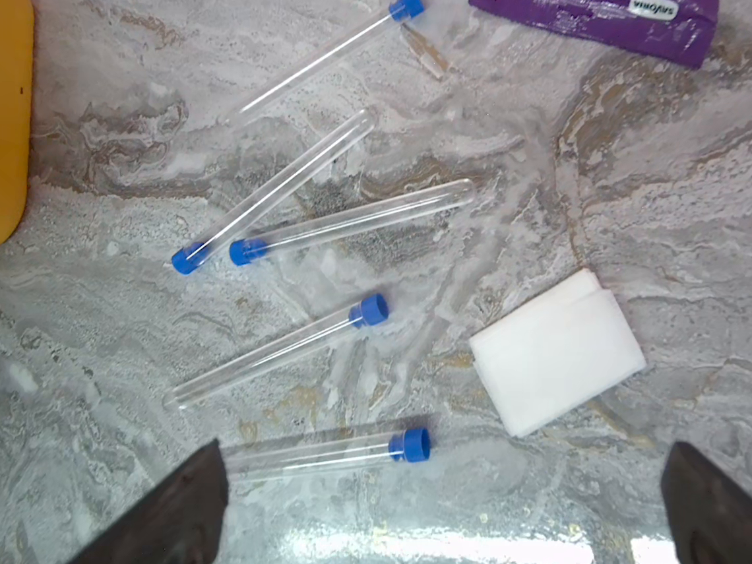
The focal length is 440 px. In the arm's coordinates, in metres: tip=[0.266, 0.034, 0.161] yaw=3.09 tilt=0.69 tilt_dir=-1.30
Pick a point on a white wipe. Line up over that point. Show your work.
White wipe: pixel (558, 349)
Going straight down, the gripper lands at: (510, 375)
Offset right in the image ≈ 0.024 m
Offset up in the image ≈ 0.013 m
Image right, in the arm's axes = (cos(yaw), sin(yaw)) = (cos(3.09), sin(3.09)) = (-0.999, 0.052)
Image up, in the arm's axes = (-sin(yaw), cos(yaw)) = (-0.052, -0.999)
Move = offset right · image right + offset up · image up = 0.024 · (-0.999, 0.052) + 0.013 · (-0.052, -0.999) = (-0.025, -0.012) m
Target = tip + move = (0.266, 0.034) + (-0.025, -0.012) = (0.241, 0.022) m
Length of the move = √((-0.025)² + (-0.012)²) = 0.028 m
Already lined up (within 0.02 m)? 0.028 ≥ 0.02, so no
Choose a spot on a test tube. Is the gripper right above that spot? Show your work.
Test tube: pixel (276, 189)
Going straight down, the gripper lands at: (510, 375)
Offset right in the image ≈ -0.154 m
Offset up in the image ≈ 0.104 m
Image right, in the arm's axes = (cos(yaw), sin(yaw)) = (cos(3.09), sin(3.09)) = (-0.999, 0.052)
Image up, in the arm's axes = (-sin(yaw), cos(yaw)) = (-0.052, -0.999)
Move = offset right · image right + offset up · image up = -0.154 · (-0.999, 0.052) + 0.104 · (-0.052, -0.999) = (0.148, -0.112) m
Target = tip + move = (0.266, 0.034) + (0.148, -0.112) = (0.414, -0.078) m
Length of the move = √(0.148² + (-0.112)²) = 0.186 m
Lined up (within 0.02 m)? 0.186 ≥ 0.02, so no
